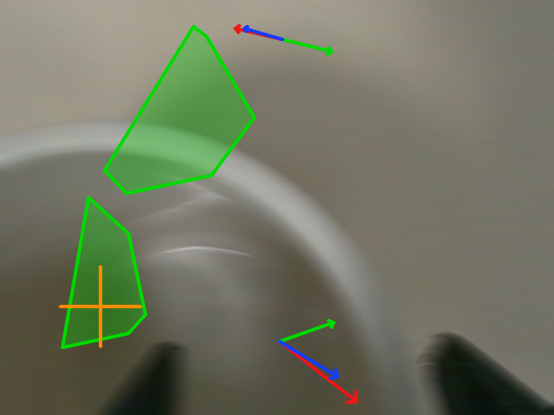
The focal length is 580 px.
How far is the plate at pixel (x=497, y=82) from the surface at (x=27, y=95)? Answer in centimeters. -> Close to 14.6 cm.
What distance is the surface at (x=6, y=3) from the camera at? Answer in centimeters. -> That's 19.2 cm.
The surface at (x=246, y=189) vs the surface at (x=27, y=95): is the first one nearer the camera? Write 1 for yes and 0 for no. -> 1
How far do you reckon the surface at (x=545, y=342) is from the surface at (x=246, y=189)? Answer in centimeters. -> Estimated: 10.9 cm.
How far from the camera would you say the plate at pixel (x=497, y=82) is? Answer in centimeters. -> 17.3 cm from the camera.
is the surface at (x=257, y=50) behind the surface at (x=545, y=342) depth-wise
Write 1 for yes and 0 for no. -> 1
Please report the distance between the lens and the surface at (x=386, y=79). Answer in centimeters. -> 17.6 cm.
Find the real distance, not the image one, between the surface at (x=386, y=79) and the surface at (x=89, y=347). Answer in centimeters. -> Just about 11.5 cm.
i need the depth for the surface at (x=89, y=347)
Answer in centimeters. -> About 15.6 cm.
